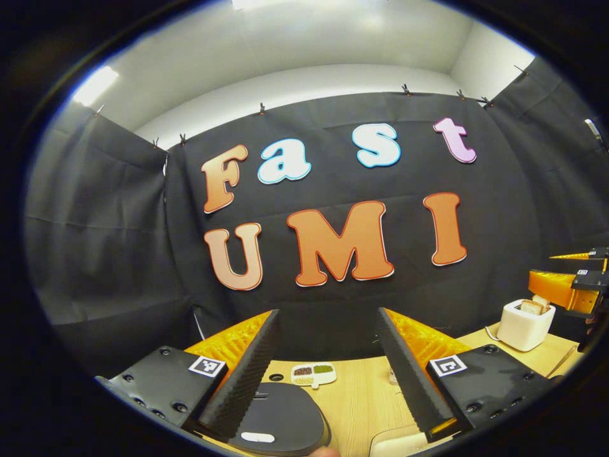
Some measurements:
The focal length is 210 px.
Question: In three-dimensional space, how far apart are the spot at pixel (365, 215) and the spot at pixel (333, 228)? [cm] Digits only.
Answer: 12

Question: Estimate depth: the spot at pixel (265, 266). [cm] Digits only.
Answer: 81

Question: Compute the depth of the spot at pixel (333, 228) in camera coordinates. [cm] Digits only.
Answer: 73

Question: Give me the depth of the spot at pixel (360, 339). [cm] Digits only.
Answer: 66

Question: Find out if the spot at pixel (365, 215) is farther than 100 centimeters from the camera
Yes or no?
Answer: no

Question: Report the depth value at the spot at pixel (419, 89). [cm] Digits only.
Answer: 77

Question: Let me know the depth of the spot at pixel (287, 194). [cm] Digits only.
Answer: 81

